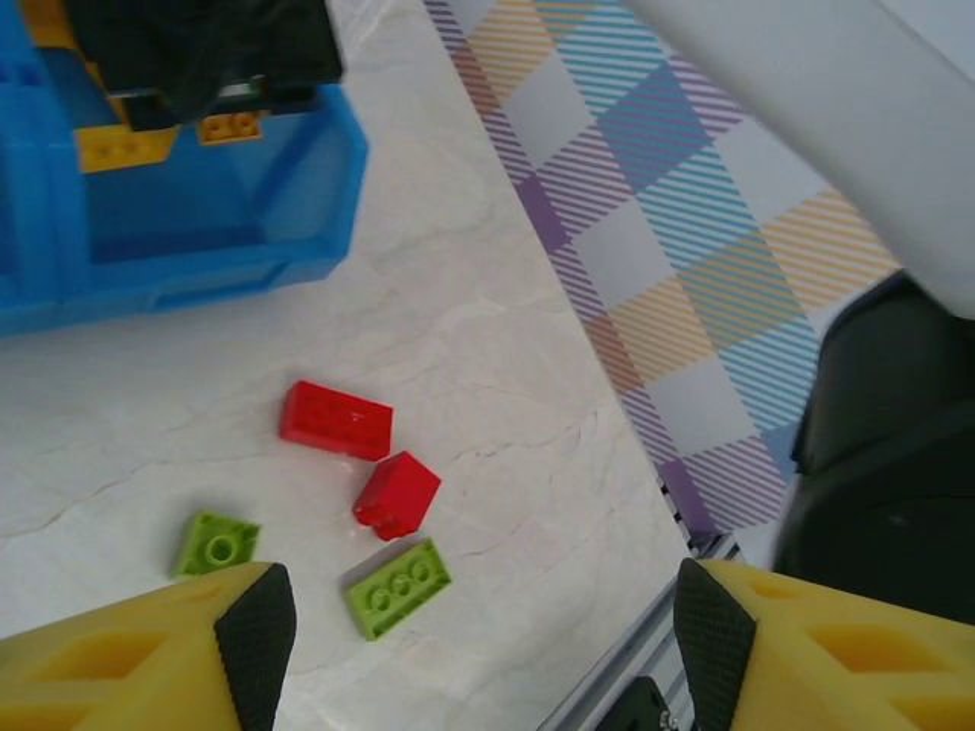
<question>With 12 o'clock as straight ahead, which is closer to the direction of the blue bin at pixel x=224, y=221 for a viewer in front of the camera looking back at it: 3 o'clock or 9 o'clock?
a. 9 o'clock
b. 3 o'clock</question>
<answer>b.</answer>
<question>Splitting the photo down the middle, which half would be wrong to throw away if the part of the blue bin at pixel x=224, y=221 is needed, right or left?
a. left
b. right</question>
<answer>a.</answer>
